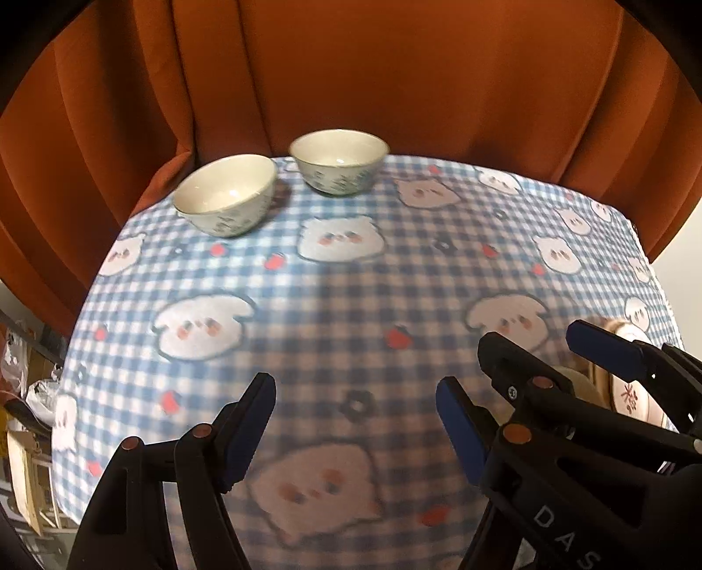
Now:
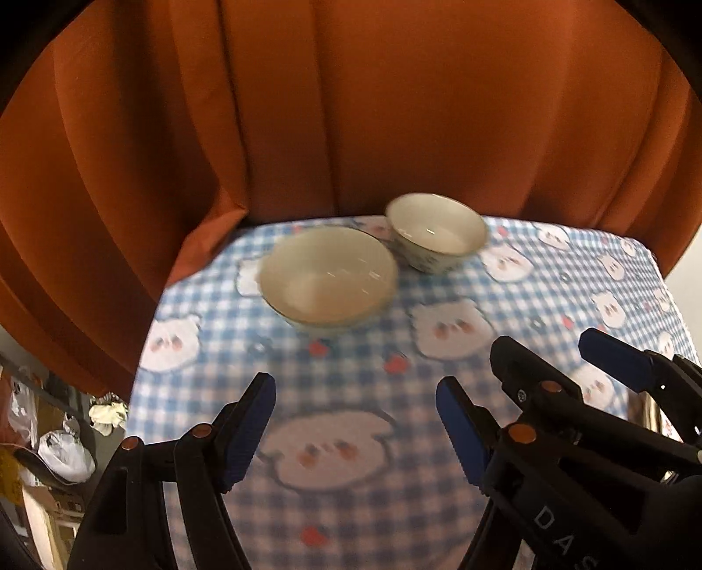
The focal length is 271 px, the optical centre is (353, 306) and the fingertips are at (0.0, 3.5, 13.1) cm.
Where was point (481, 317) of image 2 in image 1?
[375, 231]
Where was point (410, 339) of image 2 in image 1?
[294, 243]
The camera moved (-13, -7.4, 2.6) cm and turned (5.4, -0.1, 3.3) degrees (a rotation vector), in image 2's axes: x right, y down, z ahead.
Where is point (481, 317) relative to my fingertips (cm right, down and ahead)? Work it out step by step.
Match in image 1: (375, 231)
Lens distortion: too large to triangulate
Depth ≈ 29.7 cm
Right of the camera ≈ 15.2 cm
Down from the camera ≈ 1.3 cm
Offset = (right, down, depth) - fingertips = (15.2, 1.3, 29.7) - (0.0, 3.5, 13.1) = (15.2, -2.2, 16.6) cm
If I closed now, would that point be between the fingertips? no
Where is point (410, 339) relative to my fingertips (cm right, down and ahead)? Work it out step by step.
Match in image 1: (294, 243)
Lens distortion: small
With the camera's turn undone = (294, 243) rotated by (-5.4, 0.1, -3.3) degrees = (293, 273)
Parallax in x = 293 - 410 = -117 px
Pixels from centre = 293 - 353 = -60 px
Depth = (focal length · move right - pixels from centre · move ahead) / parallax = (271 · (-13) - (-60) · 2.6) / (-117) = (-3523 - (-156)) / (-117) = -3367 / (-117) = 28.8 cm
Right of the camera ≈ 6.2 cm
Down from the camera ≈ 3.6 cm
Offset = (right, down, depth) - fingertips = (6.2, 3.6, 28.8) - (0.0, 3.5, 13.1) = (6.2, 0.1, 15.7) cm
If I closed now, would that point be between the fingertips? no
